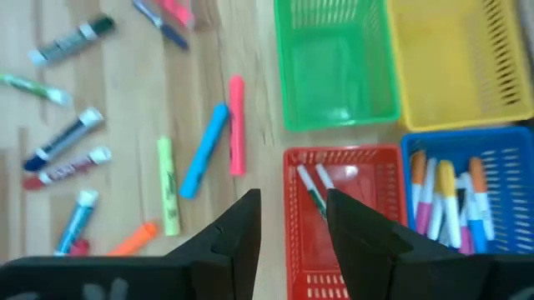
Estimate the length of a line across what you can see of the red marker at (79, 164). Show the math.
True size: about 12.2 cm
Edge pixels: (25, 188), (110, 151)
Size in pixels = sqrt((110 - 25)^2 + (188 - 151)^2) = 93 px
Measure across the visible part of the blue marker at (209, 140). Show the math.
True size: about 12.0 cm
Edge pixels: (185, 197), (225, 104)
Size in pixels = sqrt((225 - 185)^2 + (197 - 104)^2) = 101 px
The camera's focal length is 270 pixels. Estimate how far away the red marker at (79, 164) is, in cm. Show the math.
Depth = focal length * true size / size in pixels = 270 * 12.2 / 93 = 35.4 cm
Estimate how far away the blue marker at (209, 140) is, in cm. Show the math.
Depth = focal length * true size / size in pixels = 270 * 12.0 / 101 = 32.1 cm
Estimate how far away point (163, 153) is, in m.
0.328
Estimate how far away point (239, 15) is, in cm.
35.1
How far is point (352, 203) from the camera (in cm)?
8.9
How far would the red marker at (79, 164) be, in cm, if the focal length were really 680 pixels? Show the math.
Depth = focal length * true size / size in pixels = 680 * 12.2 / 93 = 89.2 cm
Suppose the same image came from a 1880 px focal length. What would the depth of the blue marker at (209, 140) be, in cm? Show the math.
Depth = focal length * true size / size in pixels = 1880 * 12.0 / 101 = 223.4 cm
